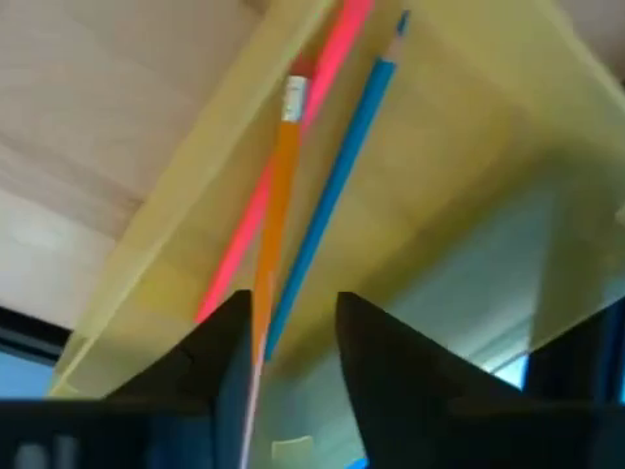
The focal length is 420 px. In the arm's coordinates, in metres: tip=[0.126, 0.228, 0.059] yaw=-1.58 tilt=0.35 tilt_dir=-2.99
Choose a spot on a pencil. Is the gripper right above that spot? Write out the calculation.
Pencil: at (383, 69)
Going straight down, the gripper lands at: (280, 180)
Error right in the picture ~ 0.035 m
Error up in the picture ~ 0.035 m
Picture right, in the arm's axes = (cos(yaw), sin(yaw)) = (cos(-1.58), sin(-1.58)) = (-0.009, -1.000)
Picture up, in the arm's axes = (-sin(yaw), cos(yaw)) = (1.000, -0.009)
Move = error right * picture right + error up * picture up = 0.035 * (-0.009, -1.000) + 0.035 * (1.000, -0.009) = (0.035, -0.035) m
New position = tip + move = (0.126, 0.228) + (0.035, -0.035) = (0.161, 0.193) m
Distance to move = sqrt(0.035**2 + (-0.035)**2) = 0.049 m
Lined up (within 0.02 m)? 0.049 >= 0.02, so no
